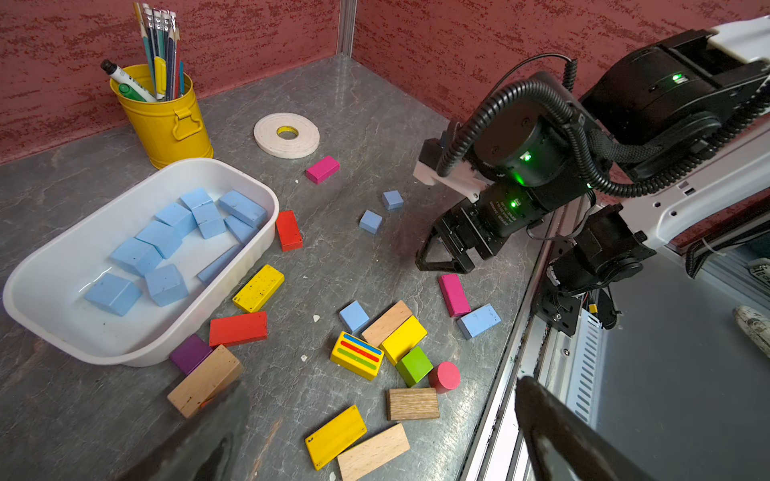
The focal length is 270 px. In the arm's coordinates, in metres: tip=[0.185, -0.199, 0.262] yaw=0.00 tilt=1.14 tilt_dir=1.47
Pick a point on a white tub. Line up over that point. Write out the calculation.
White tub: at (70, 245)
Spot straight below the gripper: (334, 438)
Offset right in the picture ≈ -0.299 m
Offset up in the picture ≈ 0.153 m
Picture right, in the arm's axes = (cos(yaw), sin(yaw)) = (cos(0.00), sin(0.00)) = (1.000, 0.000)
Picture up, in the arm's axes = (-sin(yaw), cos(yaw)) = (0.000, 1.000)
Move = offset right * picture right + offset up * picture up = -0.299 * (1.000, 0.000) + 0.153 * (0.000, 1.000) = (-0.299, 0.153) m
Goal = tip + move = (0.185, -0.199) + (-0.299, 0.153) = (-0.114, -0.046) m
Length of the move = sqrt((-0.299)^2 + 0.153^2) = 0.336 m
Already lined up (within 0.02 m)? 0.336 >= 0.02, so no
